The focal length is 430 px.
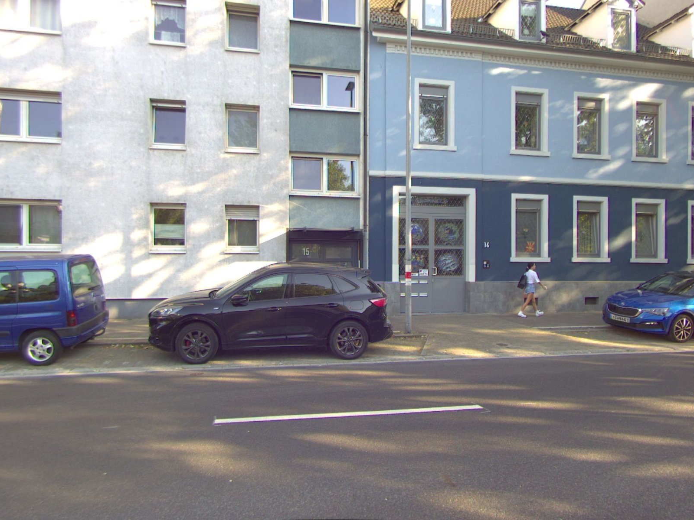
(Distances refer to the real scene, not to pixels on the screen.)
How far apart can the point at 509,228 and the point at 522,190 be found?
4.14 feet

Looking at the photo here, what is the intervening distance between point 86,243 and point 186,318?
18.7ft

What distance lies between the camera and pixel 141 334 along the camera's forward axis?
30.4ft

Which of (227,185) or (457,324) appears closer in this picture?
(457,324)

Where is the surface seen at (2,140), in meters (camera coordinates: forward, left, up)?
(10.79, 8.87, 2.97)

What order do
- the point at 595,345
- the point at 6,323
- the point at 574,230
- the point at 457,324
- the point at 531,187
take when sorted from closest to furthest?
the point at 6,323 → the point at 595,345 → the point at 457,324 → the point at 531,187 → the point at 574,230

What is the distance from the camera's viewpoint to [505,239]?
13833mm

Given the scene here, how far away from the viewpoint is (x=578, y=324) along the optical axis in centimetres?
1101

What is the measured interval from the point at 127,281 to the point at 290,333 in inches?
245

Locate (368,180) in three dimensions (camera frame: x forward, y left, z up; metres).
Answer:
(12.91, -0.63, 2.31)

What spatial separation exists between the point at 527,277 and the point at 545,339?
146 inches

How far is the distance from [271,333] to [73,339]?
338cm

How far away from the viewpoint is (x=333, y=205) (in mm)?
12707

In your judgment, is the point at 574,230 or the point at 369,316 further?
the point at 574,230

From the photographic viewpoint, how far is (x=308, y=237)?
1274 cm

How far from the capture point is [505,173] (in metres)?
13.8

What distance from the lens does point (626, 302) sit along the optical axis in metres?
10.2

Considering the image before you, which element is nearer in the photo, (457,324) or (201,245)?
(457,324)

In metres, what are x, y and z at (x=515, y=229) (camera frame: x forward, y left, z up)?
(14.26, -5.54, 0.95)

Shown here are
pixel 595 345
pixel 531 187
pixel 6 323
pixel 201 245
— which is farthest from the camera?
pixel 531 187

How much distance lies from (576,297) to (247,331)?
1157cm

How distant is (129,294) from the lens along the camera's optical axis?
1145 centimetres

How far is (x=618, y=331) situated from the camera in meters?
10.5
